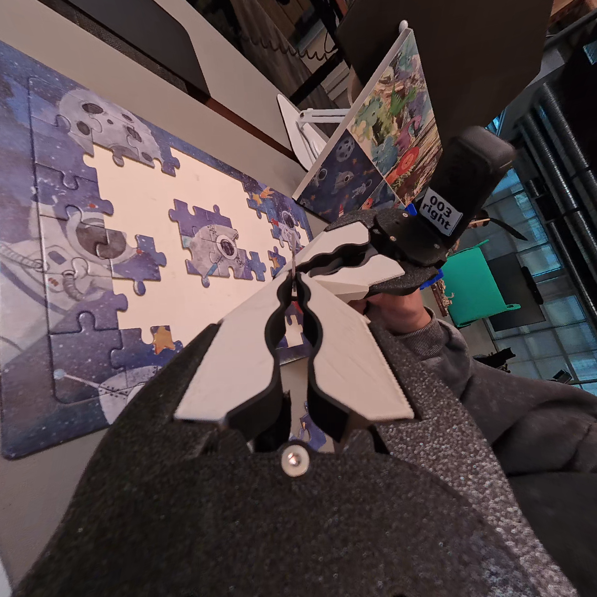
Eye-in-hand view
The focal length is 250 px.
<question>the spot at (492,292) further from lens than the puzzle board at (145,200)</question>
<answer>yes</answer>
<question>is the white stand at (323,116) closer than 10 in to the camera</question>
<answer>no</answer>
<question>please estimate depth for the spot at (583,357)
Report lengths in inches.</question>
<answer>about 189.0 in</answer>
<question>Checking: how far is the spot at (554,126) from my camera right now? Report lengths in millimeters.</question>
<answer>about 4014 mm</answer>
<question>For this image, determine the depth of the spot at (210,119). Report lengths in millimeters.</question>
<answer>about 274 mm</answer>
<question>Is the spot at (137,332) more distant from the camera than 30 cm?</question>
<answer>no</answer>
